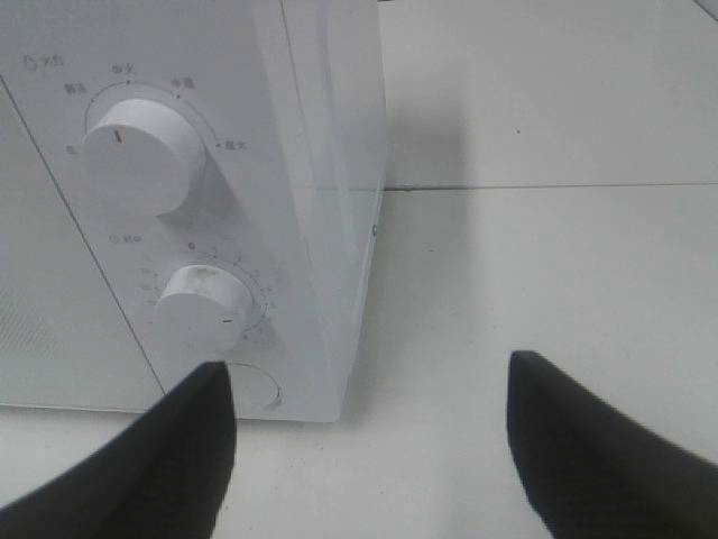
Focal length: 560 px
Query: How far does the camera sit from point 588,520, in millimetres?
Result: 85 mm
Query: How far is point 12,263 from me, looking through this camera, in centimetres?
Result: 24.8 cm
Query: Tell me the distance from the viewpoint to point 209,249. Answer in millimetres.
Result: 228 mm
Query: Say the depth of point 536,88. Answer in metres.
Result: 0.634 m
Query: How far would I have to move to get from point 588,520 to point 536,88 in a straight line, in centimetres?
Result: 61.4 cm
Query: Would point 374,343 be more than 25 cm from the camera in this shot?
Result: yes
